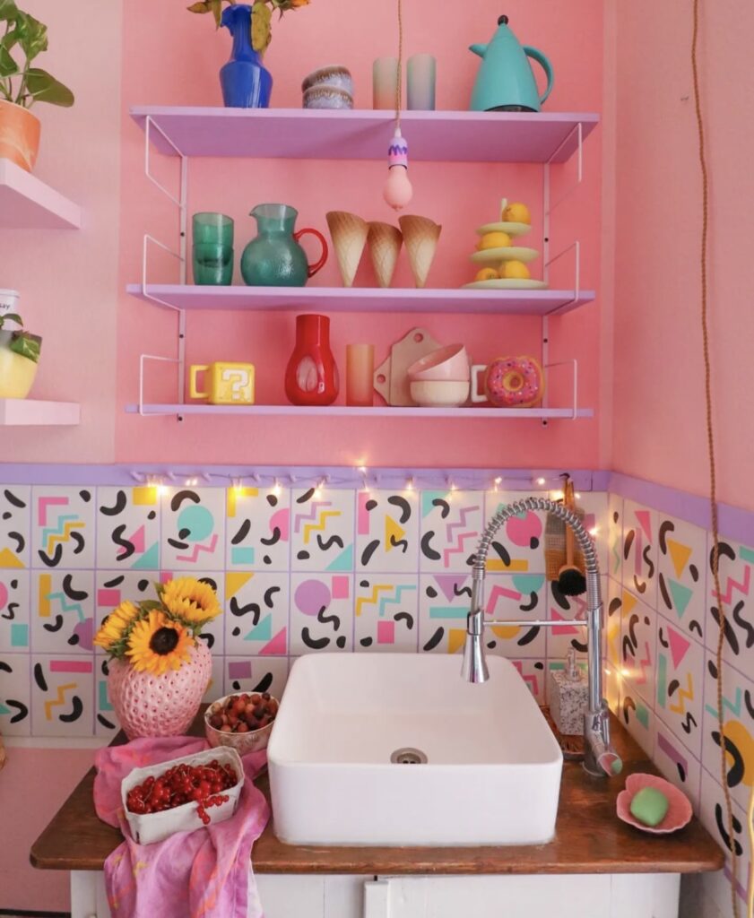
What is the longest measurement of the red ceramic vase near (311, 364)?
0.18 m
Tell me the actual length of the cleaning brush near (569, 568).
0.25 m
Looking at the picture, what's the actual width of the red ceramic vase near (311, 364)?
0.10 m
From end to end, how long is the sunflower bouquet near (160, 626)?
0.25 m
